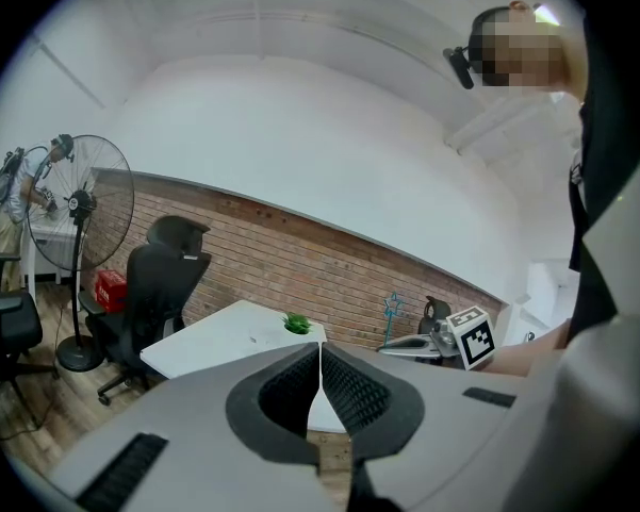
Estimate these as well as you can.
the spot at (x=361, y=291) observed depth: 1.185 meters
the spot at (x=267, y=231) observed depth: 1.104 meters
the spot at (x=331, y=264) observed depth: 1.161 meters
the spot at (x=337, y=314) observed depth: 1.147 meters
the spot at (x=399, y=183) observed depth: 1.128 meters
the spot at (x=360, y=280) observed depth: 1.188 meters
